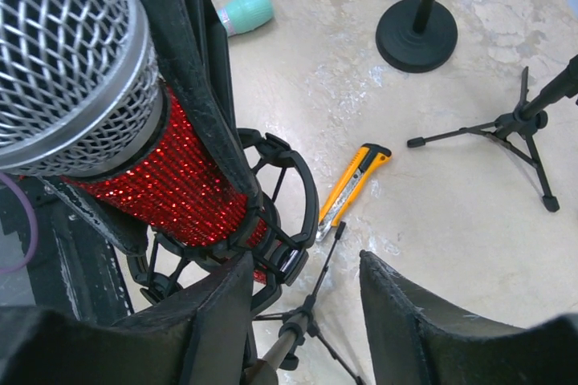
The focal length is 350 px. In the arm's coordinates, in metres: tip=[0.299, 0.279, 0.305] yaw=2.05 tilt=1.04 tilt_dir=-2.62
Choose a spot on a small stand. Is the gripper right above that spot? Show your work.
Small stand: at (417, 34)
Where the gripper would land: (307, 259)
Error right in the image ≈ 0.128 m
Error up in the image ≈ 0.310 m
Image right, in the arm's axes = (cos(yaw), sin(yaw)) = (cos(2.05), sin(2.05)) = (-0.461, 0.887)
Image up, in the arm's axes = (-sin(yaw), cos(yaw)) = (-0.887, -0.461)
Move = error right × image right + error up × image up = 0.128 × (-0.461, 0.887) + 0.310 × (-0.887, -0.461) = (-0.334, -0.029) m
New position = tip + move = (0.299, 0.279) + (-0.334, -0.029) = (-0.035, 0.250) m
Length of the move = √((-0.334)² + (-0.029)²) = 0.335 m
Lined up (within 0.02 m)? 0.335 ≥ 0.02, so no
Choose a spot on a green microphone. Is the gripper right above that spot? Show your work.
Green microphone: at (242, 23)
Where the gripper would land: (307, 259)
Error right in the image ≈ -0.109 m
Error up in the image ≈ 0.330 m
Image right, in the arm's axes = (cos(yaw), sin(yaw)) = (cos(2.05), sin(2.05)) = (-0.461, 0.887)
Image up, in the arm's axes = (-sin(yaw), cos(yaw)) = (-0.887, -0.461)
Move = error right × image right + error up × image up = -0.109 × (-0.461, 0.887) + 0.330 × (-0.887, -0.461) = (-0.242, -0.249) m
New position = tip + move = (0.299, 0.279) + (-0.242, -0.249) = (0.057, 0.030) m
Length of the move = √((-0.242)² + (-0.249)²) = 0.347 m
Lined up (within 0.02 m)? 0.347 ≥ 0.02, so no
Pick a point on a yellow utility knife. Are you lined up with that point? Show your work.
Yellow utility knife: at (372, 156)
Where the gripper would land: (307, 259)
Error right in the image ≈ 0.062 m
Error up in the image ≈ 0.140 m
Image right, in the arm's axes = (cos(yaw), sin(yaw)) = (cos(2.05), sin(2.05)) = (-0.461, 0.887)
Image up, in the arm's axes = (-sin(yaw), cos(yaw)) = (-0.887, -0.461)
Move = error right × image right + error up × image up = 0.062 × (-0.461, 0.887) + 0.140 × (-0.887, -0.461) = (-0.153, -0.010) m
New position = tip + move = (0.299, 0.279) + (-0.153, -0.010) = (0.146, 0.269) m
Length of the move = √((-0.153)² + (-0.010)²) = 0.153 m
Lined up (within 0.02 m)? 0.153 ≥ 0.02, so no
